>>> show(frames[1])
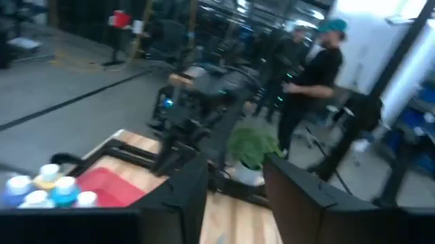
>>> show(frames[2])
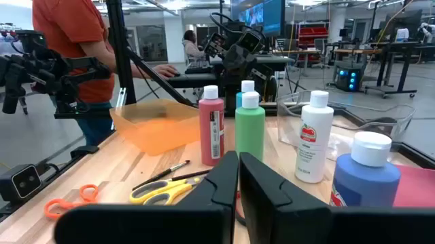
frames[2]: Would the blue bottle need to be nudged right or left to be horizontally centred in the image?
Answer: left
